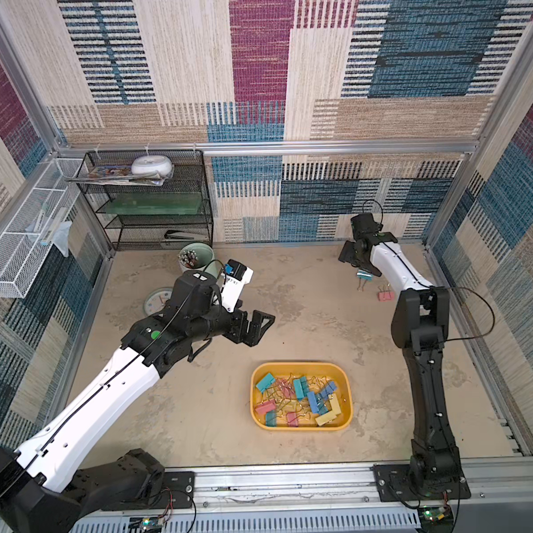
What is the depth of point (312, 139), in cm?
95.9
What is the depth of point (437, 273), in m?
1.176
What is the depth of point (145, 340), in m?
0.497
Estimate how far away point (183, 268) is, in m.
0.970
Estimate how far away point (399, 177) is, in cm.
106.9
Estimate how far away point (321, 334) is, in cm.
100.5
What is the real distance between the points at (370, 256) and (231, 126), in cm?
51.2
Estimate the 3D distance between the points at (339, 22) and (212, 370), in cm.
89.2
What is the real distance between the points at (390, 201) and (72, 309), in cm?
108.6
